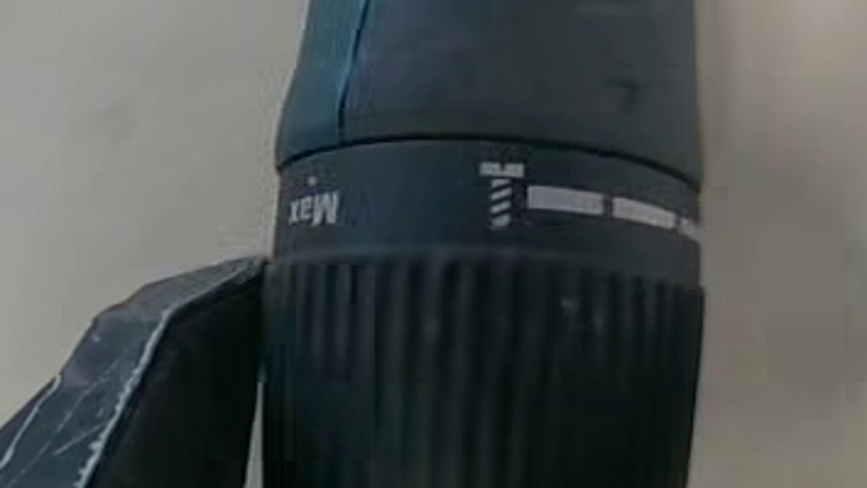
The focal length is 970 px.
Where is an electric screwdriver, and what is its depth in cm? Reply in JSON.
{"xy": [486, 297], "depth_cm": 7.6}
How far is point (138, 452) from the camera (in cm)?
6.9
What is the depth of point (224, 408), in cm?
8.5
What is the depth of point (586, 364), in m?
0.077
